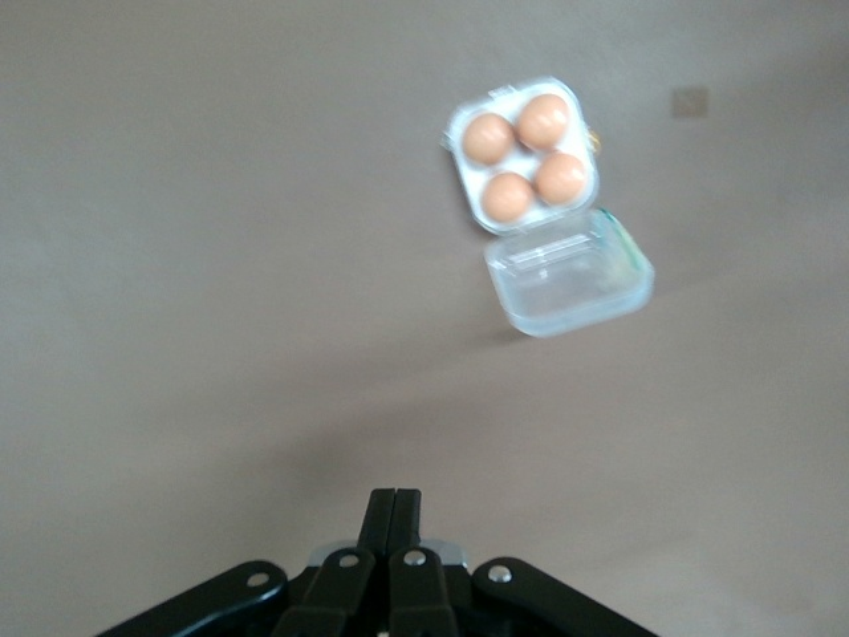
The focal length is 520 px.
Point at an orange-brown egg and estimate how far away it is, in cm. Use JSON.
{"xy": [561, 178], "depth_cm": 38.8}
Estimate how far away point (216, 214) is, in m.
0.456
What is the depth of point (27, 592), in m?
0.551
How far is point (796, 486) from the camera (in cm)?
49.0
